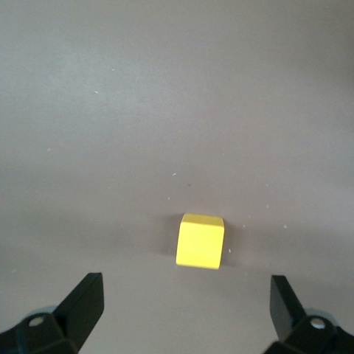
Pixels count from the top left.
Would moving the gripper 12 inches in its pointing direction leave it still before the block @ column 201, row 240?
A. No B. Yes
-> A. No
